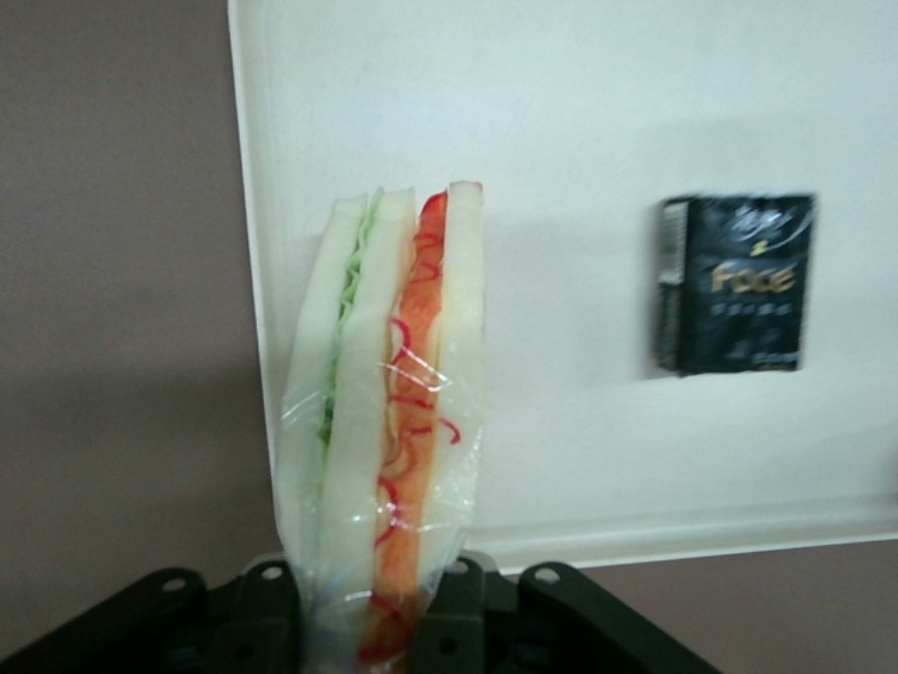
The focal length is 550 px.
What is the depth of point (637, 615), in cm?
10.1
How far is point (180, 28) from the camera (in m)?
0.21
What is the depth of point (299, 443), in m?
0.13
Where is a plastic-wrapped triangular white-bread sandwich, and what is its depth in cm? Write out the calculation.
Location: (382, 424)
Edge pixels: (282, 423), (481, 430)
Size in the image = sqrt((481 - 282)^2 + (430 - 423)^2) = 199 px
True size ≈ 4.8 cm
Depth = focal length * true size / size in the image = 550 * 4.8 / 199 = 13.3 cm
